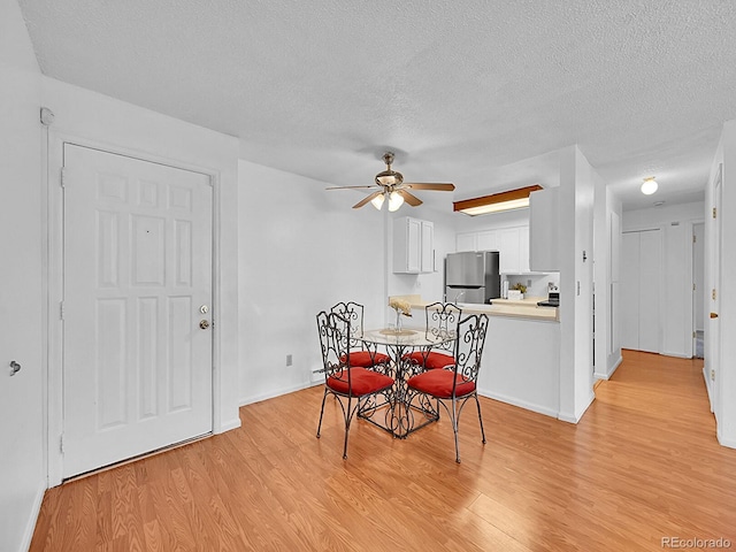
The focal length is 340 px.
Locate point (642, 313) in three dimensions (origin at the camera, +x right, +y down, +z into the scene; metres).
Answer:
(4.50, 0.61, 5.56)

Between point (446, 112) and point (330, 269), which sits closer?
point (446, 112)

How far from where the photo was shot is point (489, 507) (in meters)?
1.88

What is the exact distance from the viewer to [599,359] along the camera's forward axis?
425cm

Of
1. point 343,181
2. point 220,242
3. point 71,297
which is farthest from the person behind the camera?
point 343,181

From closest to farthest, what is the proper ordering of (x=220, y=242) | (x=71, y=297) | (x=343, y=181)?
(x=71, y=297) < (x=220, y=242) < (x=343, y=181)

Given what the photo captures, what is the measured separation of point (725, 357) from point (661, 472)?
1.08 m

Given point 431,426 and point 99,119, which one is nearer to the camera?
point 99,119

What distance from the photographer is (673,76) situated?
197 cm

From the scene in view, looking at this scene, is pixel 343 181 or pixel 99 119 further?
pixel 343 181

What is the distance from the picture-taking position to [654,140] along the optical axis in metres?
2.88

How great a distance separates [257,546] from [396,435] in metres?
1.34

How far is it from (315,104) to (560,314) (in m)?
2.71

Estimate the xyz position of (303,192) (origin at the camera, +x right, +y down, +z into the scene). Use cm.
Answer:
(-75, -96, 392)

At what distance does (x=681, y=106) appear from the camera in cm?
231

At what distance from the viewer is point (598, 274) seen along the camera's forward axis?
13.3 feet

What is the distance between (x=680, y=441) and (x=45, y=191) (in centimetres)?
475

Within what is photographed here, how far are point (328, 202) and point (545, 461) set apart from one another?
131 inches

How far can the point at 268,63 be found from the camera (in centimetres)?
190

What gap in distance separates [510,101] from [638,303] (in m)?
5.11

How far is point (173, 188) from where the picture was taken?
2.54 m

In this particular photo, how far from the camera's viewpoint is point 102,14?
1561mm

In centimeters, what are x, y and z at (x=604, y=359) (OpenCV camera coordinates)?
(294, 104, 421)
